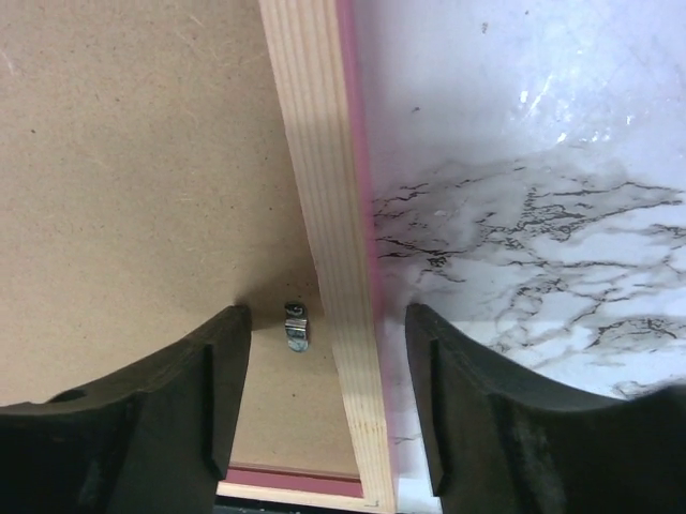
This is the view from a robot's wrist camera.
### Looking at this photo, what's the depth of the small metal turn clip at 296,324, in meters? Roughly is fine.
0.15 m.

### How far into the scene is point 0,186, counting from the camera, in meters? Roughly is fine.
0.14 m.

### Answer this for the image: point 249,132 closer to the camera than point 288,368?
Yes.

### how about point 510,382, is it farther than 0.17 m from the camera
No.

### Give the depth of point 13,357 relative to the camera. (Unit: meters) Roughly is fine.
0.20 m.

